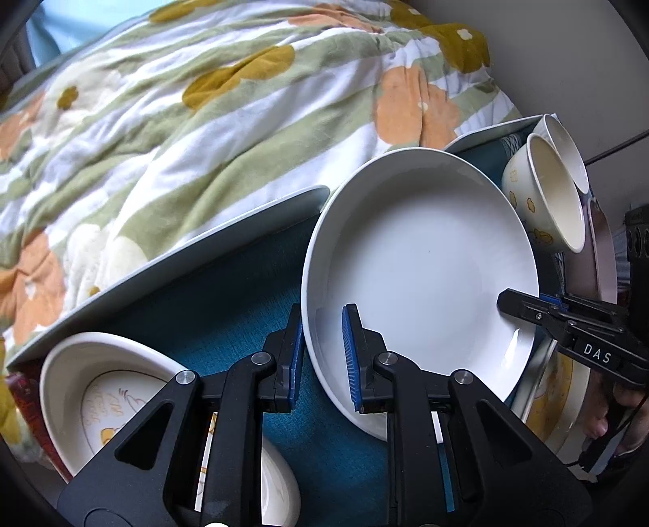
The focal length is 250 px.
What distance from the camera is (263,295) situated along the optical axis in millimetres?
130

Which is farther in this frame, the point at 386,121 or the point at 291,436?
the point at 386,121

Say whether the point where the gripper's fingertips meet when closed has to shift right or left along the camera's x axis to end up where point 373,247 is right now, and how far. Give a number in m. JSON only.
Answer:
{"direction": "right", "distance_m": 0.028}

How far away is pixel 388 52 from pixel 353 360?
682mm

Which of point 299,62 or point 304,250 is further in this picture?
point 299,62

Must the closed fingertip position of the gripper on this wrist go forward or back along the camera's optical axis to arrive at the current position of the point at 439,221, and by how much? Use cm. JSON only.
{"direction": "forward", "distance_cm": 2.2}

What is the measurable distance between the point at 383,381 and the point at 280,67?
1.514 ft

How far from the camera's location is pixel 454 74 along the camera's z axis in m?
0.527

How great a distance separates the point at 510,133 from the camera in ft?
0.727

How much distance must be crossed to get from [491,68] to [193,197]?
0.971 m

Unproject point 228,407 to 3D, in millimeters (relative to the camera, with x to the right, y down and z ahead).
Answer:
(-25, 42, 54)

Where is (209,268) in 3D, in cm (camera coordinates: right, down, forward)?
(-6.2, 1.0, 12.5)

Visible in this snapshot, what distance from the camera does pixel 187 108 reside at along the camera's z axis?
1.113 feet

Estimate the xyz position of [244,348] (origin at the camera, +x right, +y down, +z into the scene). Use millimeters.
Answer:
(-43, 53, 122)

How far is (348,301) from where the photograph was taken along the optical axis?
126 millimetres

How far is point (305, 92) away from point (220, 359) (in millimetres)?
407

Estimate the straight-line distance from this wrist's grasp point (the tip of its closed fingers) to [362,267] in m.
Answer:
0.033

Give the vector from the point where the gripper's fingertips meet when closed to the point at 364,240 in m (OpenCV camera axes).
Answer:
(0.022, -0.040, 0.006)

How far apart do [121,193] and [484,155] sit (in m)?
0.485

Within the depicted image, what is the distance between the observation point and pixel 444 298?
0.481 ft

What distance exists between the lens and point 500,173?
0.666 feet

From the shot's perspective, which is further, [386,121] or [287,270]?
[386,121]

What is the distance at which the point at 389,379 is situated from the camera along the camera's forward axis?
0.231 ft

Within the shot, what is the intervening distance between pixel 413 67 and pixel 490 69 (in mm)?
381

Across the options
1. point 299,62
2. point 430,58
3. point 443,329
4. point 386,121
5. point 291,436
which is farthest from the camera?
point 430,58

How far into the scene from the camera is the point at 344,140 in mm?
401

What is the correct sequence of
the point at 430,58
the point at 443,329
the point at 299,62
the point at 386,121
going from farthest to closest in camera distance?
the point at 430,58, the point at 386,121, the point at 299,62, the point at 443,329
